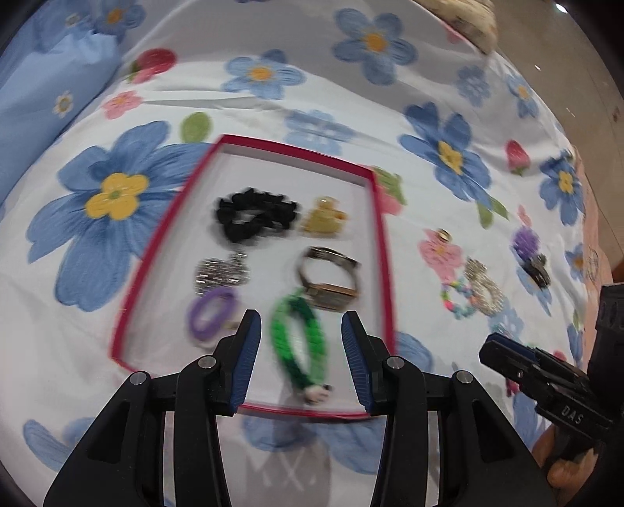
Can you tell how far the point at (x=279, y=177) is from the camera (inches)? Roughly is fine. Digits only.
11

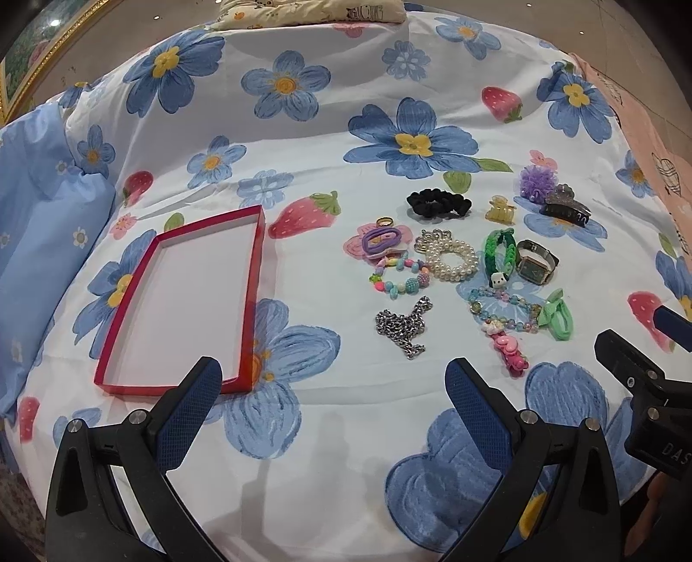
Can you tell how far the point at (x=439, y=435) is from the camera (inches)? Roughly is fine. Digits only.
6

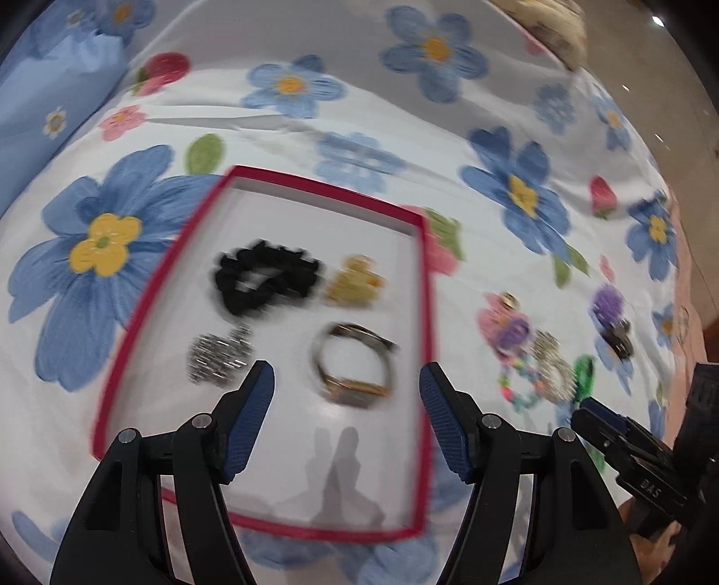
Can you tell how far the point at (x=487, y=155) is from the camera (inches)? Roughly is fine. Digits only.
15

